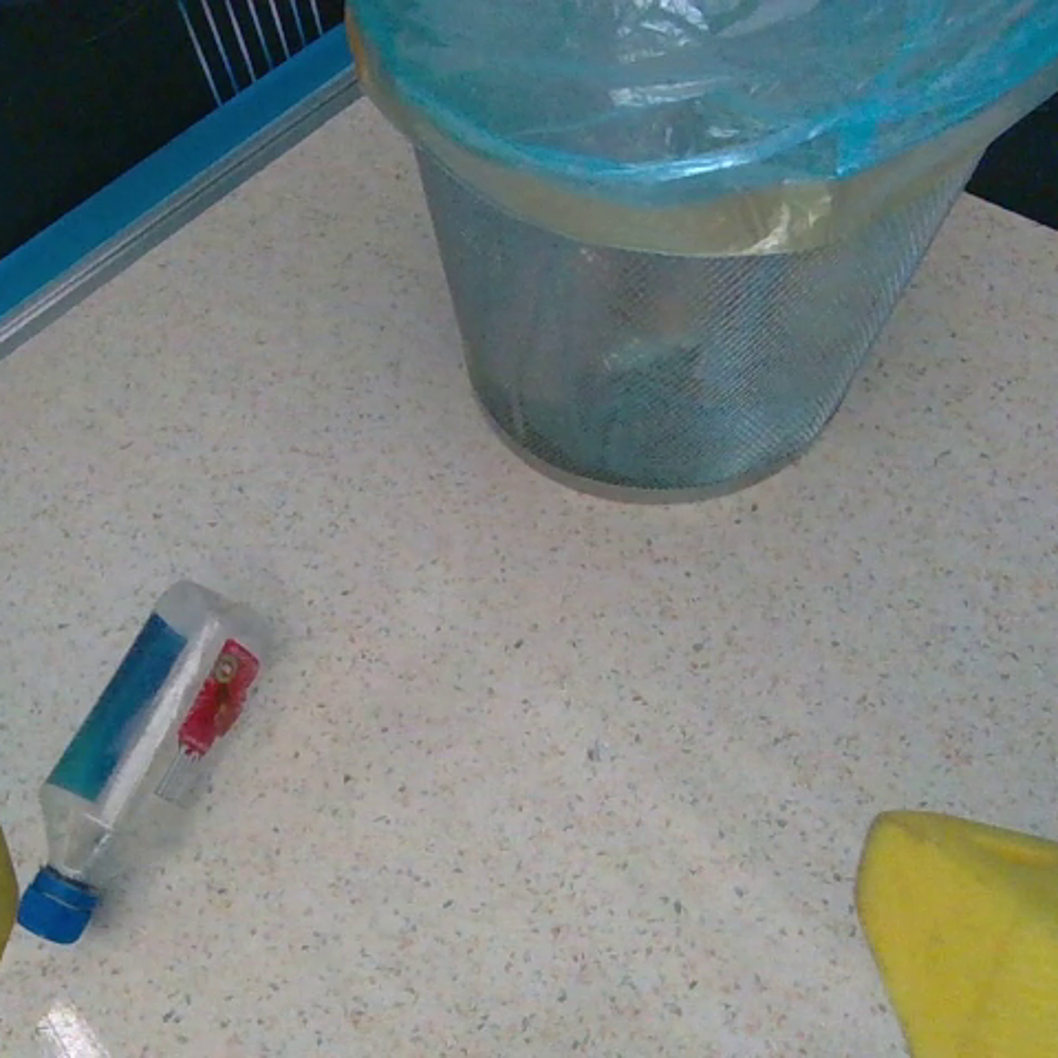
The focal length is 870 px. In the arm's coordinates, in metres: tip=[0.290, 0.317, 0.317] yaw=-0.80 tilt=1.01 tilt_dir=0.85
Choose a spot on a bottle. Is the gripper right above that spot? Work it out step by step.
Bottle: pixel (175, 695)
Going straight down, the gripper lands at: (524, 1001)
Gap right in the image ≈ -0.145 m
Gap up in the image ≈ 0.120 m
Image right, in the arm's axes = (cos(yaw), sin(yaw)) = (cos(-0.80), sin(-0.80)) = (0.697, -0.717)
Image up, in the arm's axes = (-sin(yaw), cos(yaw)) = (0.717, 0.697)
Move = gap right × image right + gap up × image up = -0.145 × (0.697, -0.717) + 0.120 × (0.717, 0.697) = (-0.015, 0.188) m
Goal = tip + move = (0.290, 0.317) + (-0.015, 0.188) = (0.275, 0.505) m
Distance to move = √((-0.015)² + 0.188²) = 0.189 m
Lined up (within 0.02 m)? 0.189 ≥ 0.02, so no
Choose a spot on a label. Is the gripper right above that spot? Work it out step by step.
Label: pixel (219, 706)
Going straight down, the gripper lands at: (524, 1001)
Gap right in the image ≈ -0.130 m
Gap up in the image ≈ 0.119 m
Image right, in the arm's axes = (cos(yaw), sin(yaw)) = (cos(-0.80), sin(-0.80)) = (0.697, -0.717)
Image up, in the arm's axes = (-sin(yaw), cos(yaw)) = (0.717, 0.697)
Move = gap right × image right + gap up × image up = -0.130 × (0.697, -0.717) + 0.119 × (0.717, 0.697) = (-0.005, 0.176) m
Goal = tip + move = (0.290, 0.317) + (-0.005, 0.176) = (0.285, 0.493) m
Distance to move = √((-0.005)² + 0.176²) = 0.176 m
Lined up (within 0.02 m)? 0.176 ≥ 0.02, so no
